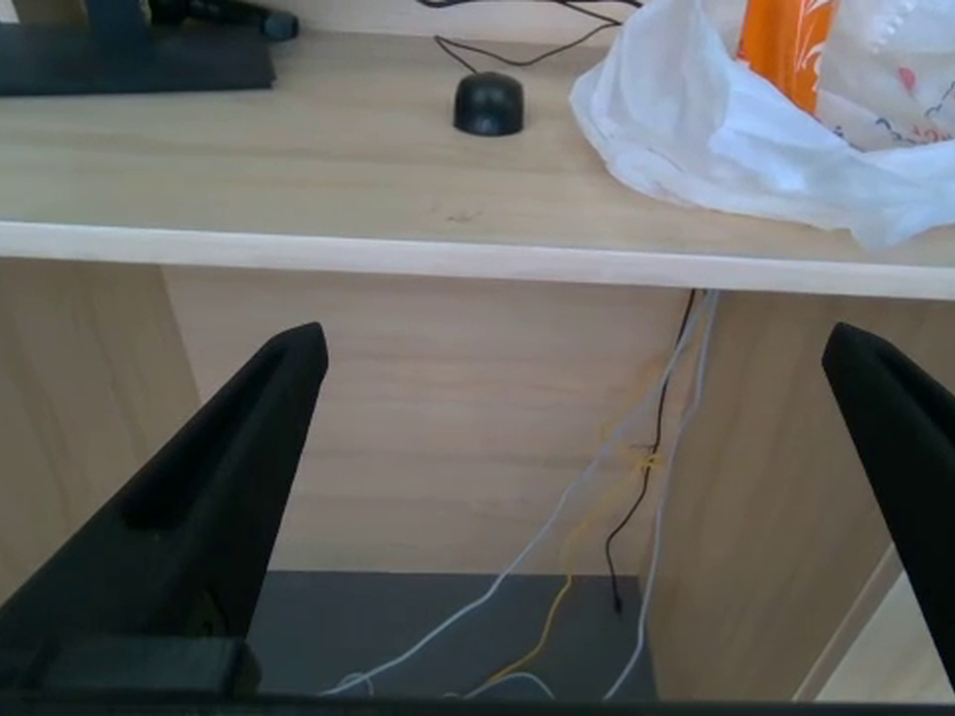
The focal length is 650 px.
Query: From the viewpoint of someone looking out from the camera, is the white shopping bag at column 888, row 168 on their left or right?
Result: Right.
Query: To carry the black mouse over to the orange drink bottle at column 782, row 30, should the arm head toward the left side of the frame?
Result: No.
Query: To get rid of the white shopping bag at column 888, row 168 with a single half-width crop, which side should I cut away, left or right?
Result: Right.
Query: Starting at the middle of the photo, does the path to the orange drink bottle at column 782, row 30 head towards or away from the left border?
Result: Away from.
